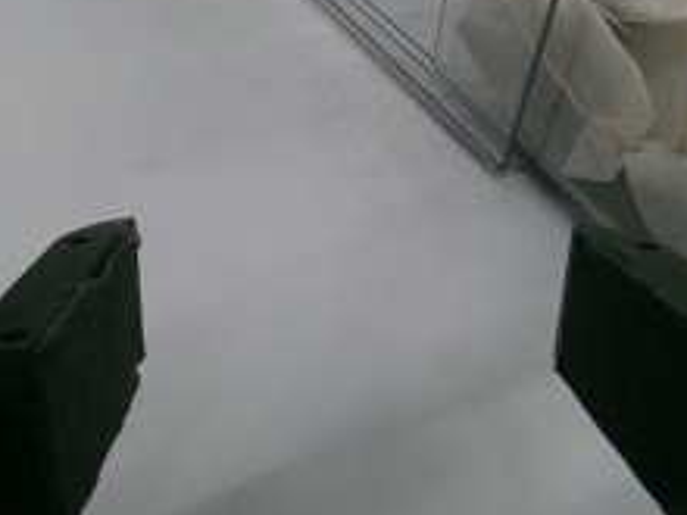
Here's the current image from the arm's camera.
<question>Next, the distance between the surface at (348, 20) and the surface at (488, 422). Answer in centimetres. Reply in plain English.</question>
<answer>Around 14.9 centimeters, point to point.</answer>
<question>Measure how far the surface at (504, 482) and the surface at (245, 379) are from each other. Answer in centimetres. Reply in plain English.</question>
<answer>Around 5.2 centimeters, point to point.</answer>
<question>quick q: the surface at (60, 20) farther from cam than the surface at (444, 363)?</question>
<answer>Yep.</answer>
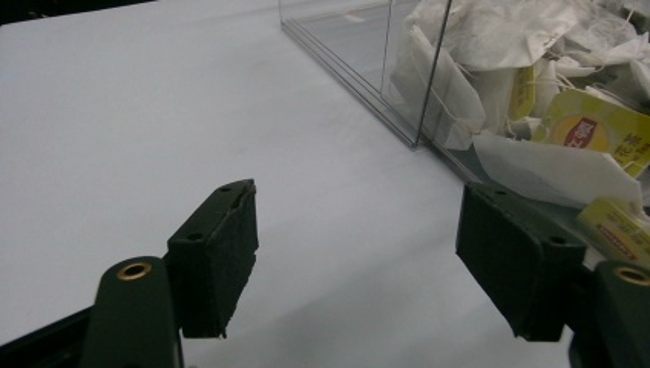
<question>Next, the distance between the surface at (302, 77) and the surface at (313, 203). Answer in centimetres. Reply in plain English.</question>
<answer>Around 11.4 centimeters, point to point.</answer>
<question>Measure how far the surface at (23, 273) and the surface at (433, 46) are from each other. Answer in centimetres. Reply in plain English.</question>
<answer>Around 19.3 centimeters, point to point.</answer>
<question>quick q: the surface at (433, 46) farther from cam than the surface at (543, 152)?</question>
<answer>Yep.</answer>
